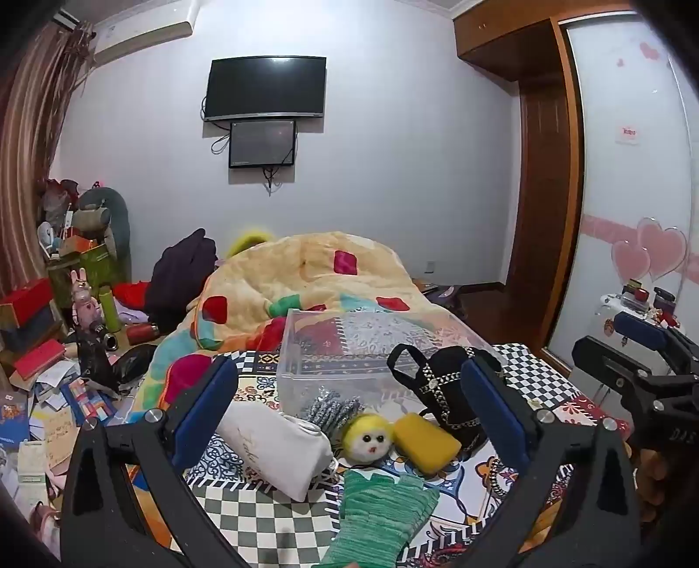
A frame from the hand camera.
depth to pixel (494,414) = 0.07 metres
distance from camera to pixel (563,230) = 1.51 metres
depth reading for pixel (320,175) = 1.57 metres
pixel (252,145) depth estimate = 1.32 metres
